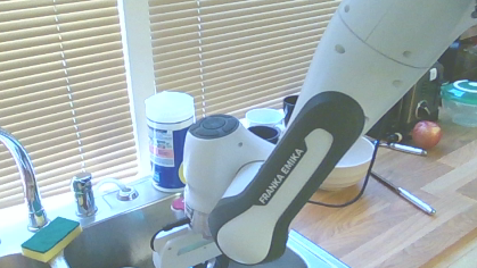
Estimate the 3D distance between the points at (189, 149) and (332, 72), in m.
0.23
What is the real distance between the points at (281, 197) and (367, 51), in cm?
17.4
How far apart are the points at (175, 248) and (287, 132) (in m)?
0.30
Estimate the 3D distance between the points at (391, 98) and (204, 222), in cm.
32.6
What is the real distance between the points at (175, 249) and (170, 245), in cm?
1.5
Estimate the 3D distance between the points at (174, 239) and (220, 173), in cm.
13.9
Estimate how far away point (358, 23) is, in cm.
42.7
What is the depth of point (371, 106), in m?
0.44
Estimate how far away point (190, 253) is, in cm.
70.3
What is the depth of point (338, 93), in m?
0.44
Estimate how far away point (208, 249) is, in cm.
71.9
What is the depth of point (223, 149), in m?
0.59
